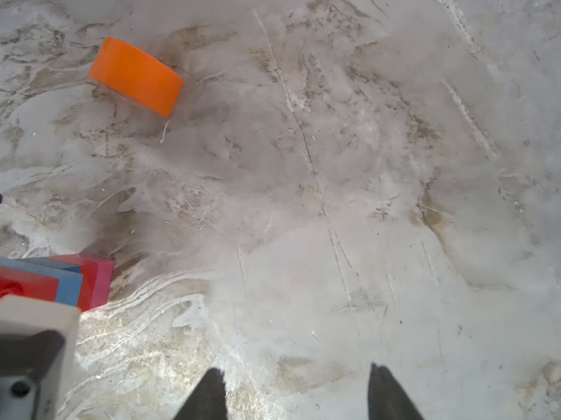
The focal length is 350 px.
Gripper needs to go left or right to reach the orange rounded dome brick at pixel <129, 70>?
left
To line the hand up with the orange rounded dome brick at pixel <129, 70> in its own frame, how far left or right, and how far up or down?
left 12.4 centimeters, then up 4.6 centimeters
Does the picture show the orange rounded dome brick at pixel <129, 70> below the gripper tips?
no
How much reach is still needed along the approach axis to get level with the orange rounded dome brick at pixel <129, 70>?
roughly 19.4 centimeters
